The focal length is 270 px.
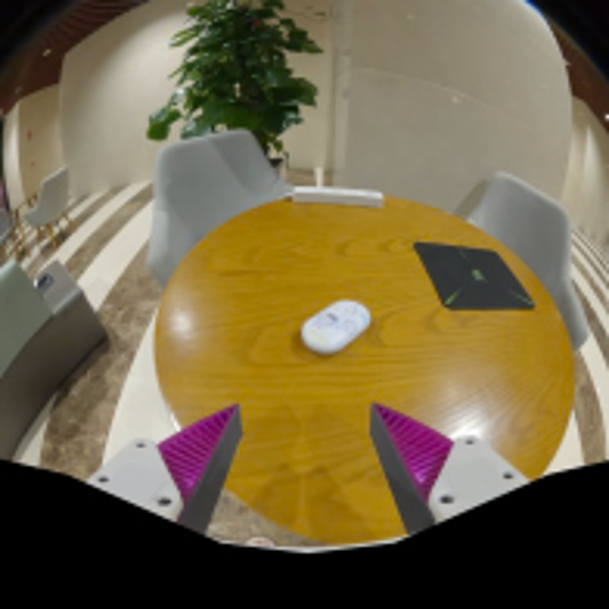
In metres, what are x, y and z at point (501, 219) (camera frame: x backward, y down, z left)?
(-0.933, -0.387, -0.883)

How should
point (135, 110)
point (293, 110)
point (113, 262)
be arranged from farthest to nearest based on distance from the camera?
point (135, 110)
point (113, 262)
point (293, 110)

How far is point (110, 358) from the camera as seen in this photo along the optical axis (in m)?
1.177

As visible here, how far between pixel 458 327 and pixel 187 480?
405 mm

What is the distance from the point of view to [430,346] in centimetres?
34.6

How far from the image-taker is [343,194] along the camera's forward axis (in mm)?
658

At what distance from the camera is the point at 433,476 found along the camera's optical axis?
0.077 m

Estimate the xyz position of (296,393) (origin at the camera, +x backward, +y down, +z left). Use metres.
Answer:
(-0.299, 0.101, 0.009)

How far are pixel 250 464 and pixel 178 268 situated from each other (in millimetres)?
371

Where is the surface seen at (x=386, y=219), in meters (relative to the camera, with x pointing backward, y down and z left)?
(-0.621, -0.209, -0.200)

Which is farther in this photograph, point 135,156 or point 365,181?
point 135,156

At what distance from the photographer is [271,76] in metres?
1.027

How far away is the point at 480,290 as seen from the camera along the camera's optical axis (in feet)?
1.428

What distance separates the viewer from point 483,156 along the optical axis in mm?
919

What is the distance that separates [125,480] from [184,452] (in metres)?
0.036

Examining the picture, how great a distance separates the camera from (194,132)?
1.099m

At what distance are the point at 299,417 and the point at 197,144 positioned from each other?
1.184 meters

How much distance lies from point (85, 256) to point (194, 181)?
184.4cm

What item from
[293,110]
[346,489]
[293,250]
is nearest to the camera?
[346,489]

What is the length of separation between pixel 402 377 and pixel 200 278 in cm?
35.8

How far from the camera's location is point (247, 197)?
3.863ft

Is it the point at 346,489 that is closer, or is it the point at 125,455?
the point at 125,455

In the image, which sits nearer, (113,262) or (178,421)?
(178,421)
